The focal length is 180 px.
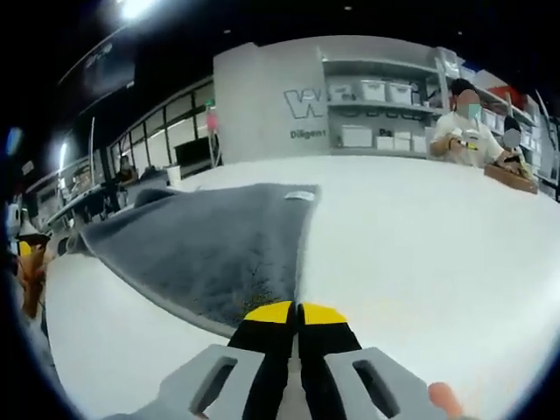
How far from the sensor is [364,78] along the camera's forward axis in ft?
6.158

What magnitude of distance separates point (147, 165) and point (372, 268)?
567.6cm

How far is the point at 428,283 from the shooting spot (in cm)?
11.9

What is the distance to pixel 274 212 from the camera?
0.268 m

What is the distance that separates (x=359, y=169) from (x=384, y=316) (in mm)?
556

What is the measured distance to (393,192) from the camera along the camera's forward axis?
1.100 feet

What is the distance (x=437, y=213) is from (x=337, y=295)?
0.766 feet

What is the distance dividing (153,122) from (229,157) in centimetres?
292.5

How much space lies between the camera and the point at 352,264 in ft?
0.534

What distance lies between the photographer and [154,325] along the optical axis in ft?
0.338

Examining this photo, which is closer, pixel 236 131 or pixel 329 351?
pixel 329 351

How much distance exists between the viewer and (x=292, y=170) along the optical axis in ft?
2.125

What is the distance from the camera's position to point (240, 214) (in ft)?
0.885

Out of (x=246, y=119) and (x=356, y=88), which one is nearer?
(x=356, y=88)

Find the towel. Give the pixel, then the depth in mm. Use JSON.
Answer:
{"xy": [211, 249], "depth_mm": 186}

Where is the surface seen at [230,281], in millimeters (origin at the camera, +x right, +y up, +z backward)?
(-49, -52, -142)

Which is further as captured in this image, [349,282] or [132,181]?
[132,181]

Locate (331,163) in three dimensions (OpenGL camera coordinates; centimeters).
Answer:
(16.9, 22.6, -72.4)
